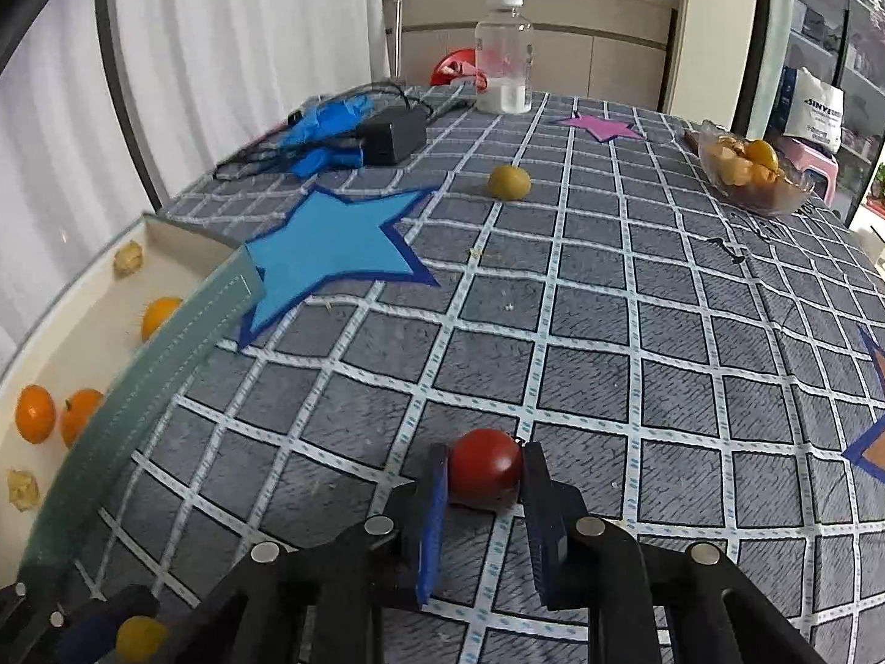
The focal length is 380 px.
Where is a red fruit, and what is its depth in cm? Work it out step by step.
Pixel: (487, 459)
Opposite edges: (485, 429), (485, 497)
Size in the image = 497 - 429 = 68 px
Physical size ~ 2.1 cm
Depth = focal length * physical size / size in the image = 380 * 2.1 / 68 = 11.7 cm
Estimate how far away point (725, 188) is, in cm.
26.4
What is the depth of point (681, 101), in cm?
101.2
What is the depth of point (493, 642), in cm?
9.2
